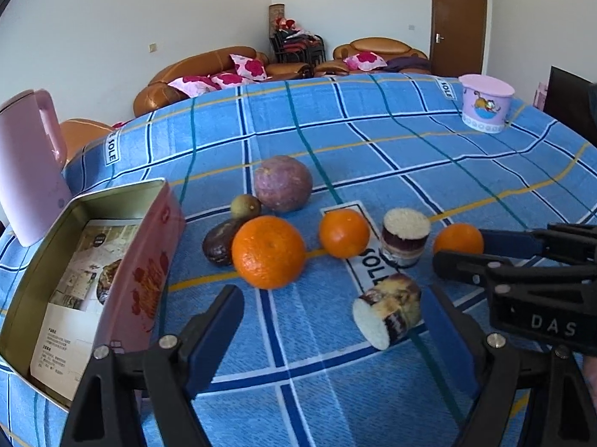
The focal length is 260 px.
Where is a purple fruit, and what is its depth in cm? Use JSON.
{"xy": [282, 182], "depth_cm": 19.7}
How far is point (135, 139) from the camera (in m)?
0.310
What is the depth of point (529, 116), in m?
0.355
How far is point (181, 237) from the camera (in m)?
0.203
